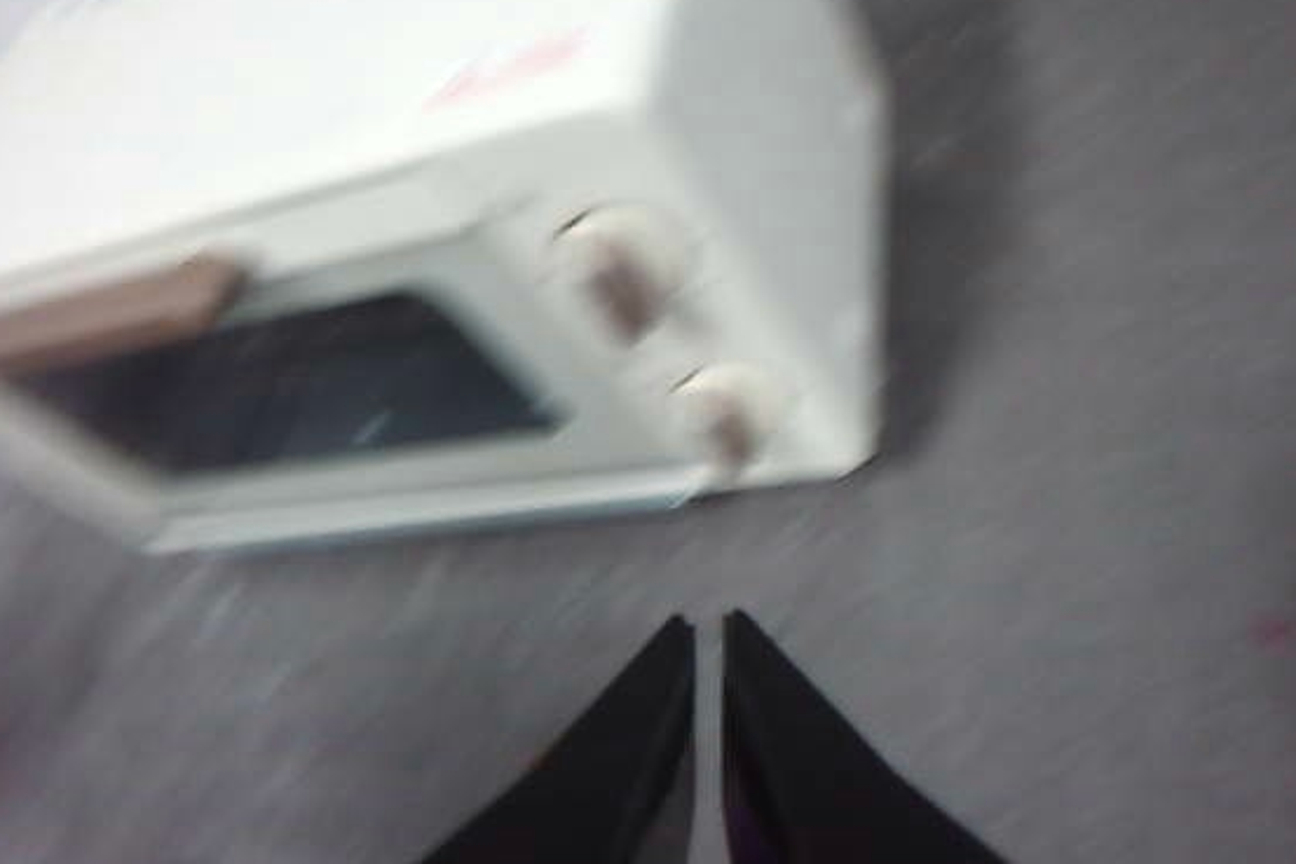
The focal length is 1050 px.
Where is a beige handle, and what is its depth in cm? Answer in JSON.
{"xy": [160, 307], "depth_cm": 30.6}
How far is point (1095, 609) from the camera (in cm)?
33.7
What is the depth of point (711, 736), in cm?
36.9
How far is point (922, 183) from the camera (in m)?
0.479
